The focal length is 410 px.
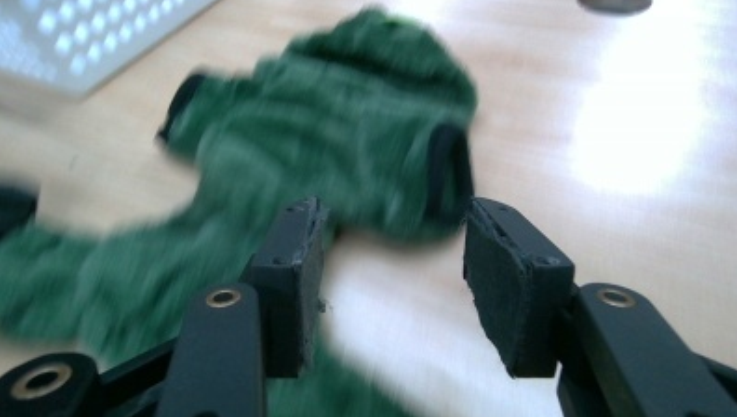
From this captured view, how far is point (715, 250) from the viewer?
169 millimetres

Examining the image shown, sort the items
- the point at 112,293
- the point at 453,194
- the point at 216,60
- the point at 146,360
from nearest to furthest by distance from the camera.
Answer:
the point at 146,360 < the point at 112,293 < the point at 453,194 < the point at 216,60

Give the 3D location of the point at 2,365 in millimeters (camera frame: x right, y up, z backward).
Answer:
(-158, -68, -172)

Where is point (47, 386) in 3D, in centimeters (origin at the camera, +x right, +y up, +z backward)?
(-4.5, -2.5, -5.5)

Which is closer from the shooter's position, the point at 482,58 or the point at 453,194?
the point at 453,194

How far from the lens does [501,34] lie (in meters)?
0.290

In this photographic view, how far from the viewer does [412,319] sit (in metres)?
0.165

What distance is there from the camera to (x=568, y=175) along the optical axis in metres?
0.202

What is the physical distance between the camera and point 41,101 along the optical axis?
0.309 meters

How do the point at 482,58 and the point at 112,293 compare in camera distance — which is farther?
the point at 482,58

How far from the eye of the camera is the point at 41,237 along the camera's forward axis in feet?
0.602

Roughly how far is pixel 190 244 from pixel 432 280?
102 millimetres

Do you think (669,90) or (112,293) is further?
(669,90)

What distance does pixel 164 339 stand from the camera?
13.8 cm

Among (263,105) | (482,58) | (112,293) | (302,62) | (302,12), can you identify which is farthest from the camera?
(302,12)

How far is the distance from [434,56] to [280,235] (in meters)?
0.187

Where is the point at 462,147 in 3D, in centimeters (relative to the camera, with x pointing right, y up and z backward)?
(4.4, 2.9, -19.2)

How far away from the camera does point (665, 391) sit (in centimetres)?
5.0

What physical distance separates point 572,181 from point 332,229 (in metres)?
0.120

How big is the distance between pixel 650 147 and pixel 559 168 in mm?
48

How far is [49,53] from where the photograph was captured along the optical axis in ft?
0.897

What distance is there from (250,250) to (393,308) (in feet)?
0.209
